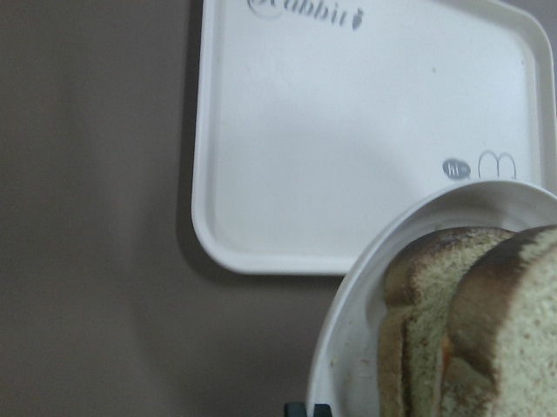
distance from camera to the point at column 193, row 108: 0.239 metres.
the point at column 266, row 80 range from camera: 0.258 metres.
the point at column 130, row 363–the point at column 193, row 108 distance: 0.147 metres.
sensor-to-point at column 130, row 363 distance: 0.213 metres.
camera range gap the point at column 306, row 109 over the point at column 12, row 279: 0.070 metres.
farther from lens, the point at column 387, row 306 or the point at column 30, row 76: The point at column 30, row 76.
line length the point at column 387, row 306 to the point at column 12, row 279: 0.178 metres.
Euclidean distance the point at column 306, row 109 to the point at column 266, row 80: 0.032 metres.
